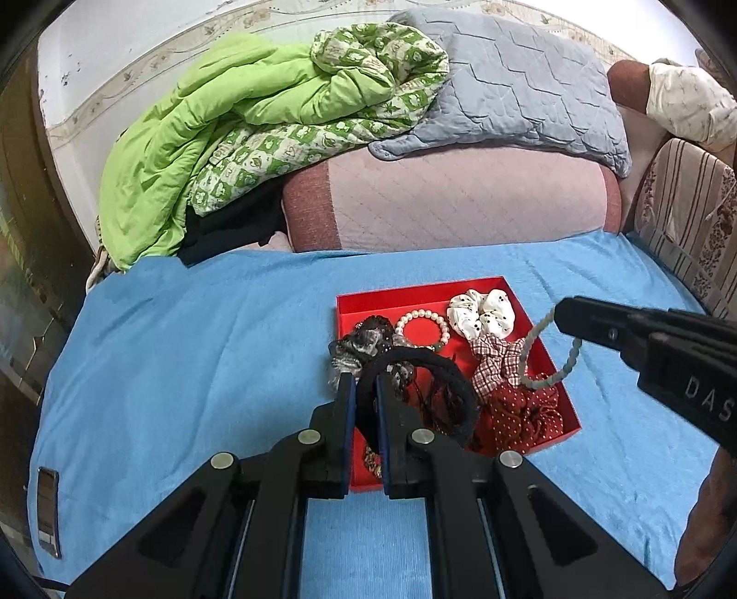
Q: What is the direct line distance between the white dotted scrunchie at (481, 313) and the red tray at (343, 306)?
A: 17.8 centimeters
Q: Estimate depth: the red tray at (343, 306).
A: 37.3 centimeters
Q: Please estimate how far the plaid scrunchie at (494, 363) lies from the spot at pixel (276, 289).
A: 33.5 centimeters
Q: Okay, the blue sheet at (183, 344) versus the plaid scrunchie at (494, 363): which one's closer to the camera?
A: the plaid scrunchie
